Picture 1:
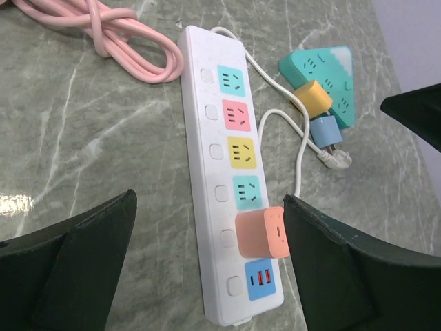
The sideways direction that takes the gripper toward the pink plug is right.
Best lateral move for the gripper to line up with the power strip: right.
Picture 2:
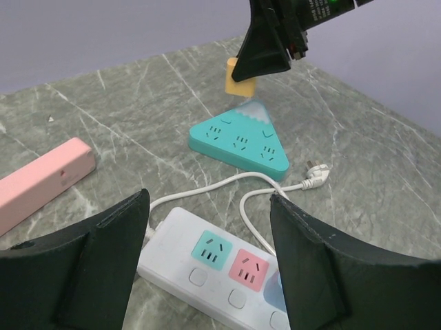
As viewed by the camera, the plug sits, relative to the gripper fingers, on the right.
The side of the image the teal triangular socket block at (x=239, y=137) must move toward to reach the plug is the right.
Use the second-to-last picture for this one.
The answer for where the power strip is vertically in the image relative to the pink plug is down.
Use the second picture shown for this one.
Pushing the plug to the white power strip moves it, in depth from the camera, closer
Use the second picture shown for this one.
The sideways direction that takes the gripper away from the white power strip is left.
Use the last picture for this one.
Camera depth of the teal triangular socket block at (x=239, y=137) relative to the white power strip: farther.
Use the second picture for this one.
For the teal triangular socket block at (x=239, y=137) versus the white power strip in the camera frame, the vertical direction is up.
